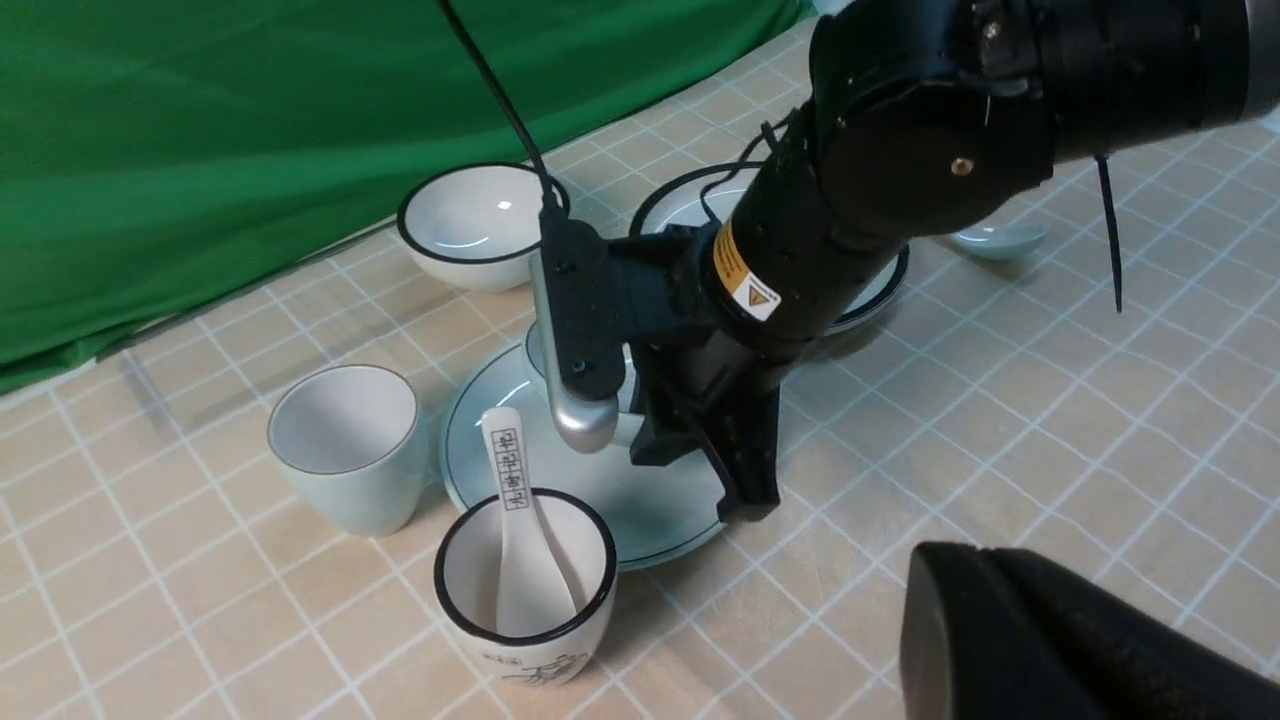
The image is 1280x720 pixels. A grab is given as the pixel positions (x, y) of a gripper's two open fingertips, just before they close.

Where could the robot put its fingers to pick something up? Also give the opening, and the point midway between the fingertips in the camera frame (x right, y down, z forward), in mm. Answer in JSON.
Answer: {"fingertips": [[268, 489], [444, 425]], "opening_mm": 90, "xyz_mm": [-144, 43, 460]}

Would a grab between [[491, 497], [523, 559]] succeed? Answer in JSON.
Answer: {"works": false, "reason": "finger_hits_object"}

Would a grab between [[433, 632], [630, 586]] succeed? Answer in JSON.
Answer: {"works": true}

